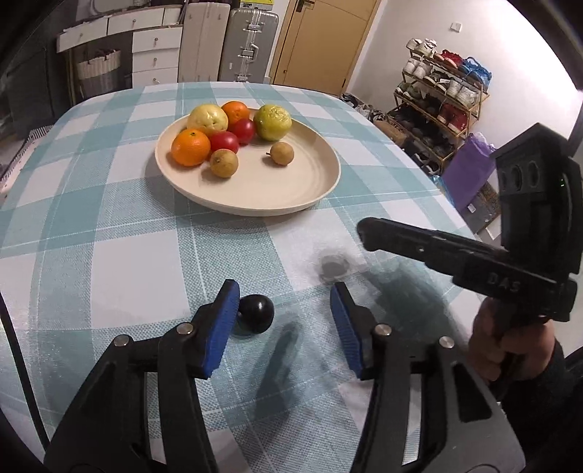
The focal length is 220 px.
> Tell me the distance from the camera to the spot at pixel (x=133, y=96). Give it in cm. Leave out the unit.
35.0
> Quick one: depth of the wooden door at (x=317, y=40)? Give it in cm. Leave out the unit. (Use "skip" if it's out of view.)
180.0
